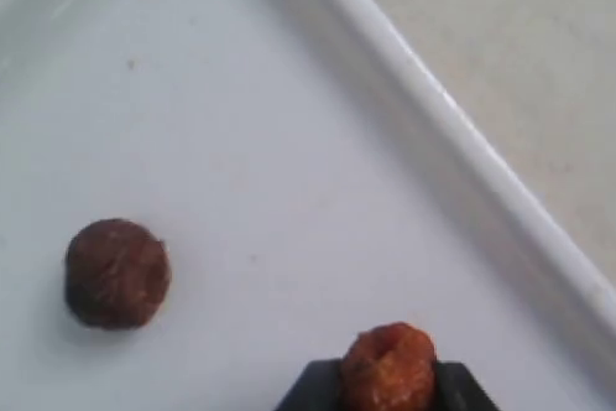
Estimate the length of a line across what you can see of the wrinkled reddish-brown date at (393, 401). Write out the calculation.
Real size ~ 1.6 cm
Edge pixels: (342, 401), (432, 401)
Size in the image = 432 - 342 = 90 px
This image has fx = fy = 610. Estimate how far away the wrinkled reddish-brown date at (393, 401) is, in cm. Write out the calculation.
Depth = focal length * real size / size in the image = 610 * 1.6 / 90 = 10.8 cm
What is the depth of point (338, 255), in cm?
15.2
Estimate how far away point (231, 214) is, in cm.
15.2
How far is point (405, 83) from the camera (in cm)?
14.2
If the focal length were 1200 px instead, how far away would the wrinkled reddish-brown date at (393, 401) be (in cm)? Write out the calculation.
Depth = focal length * real size / size in the image = 1200 * 1.6 / 90 = 21.3 cm
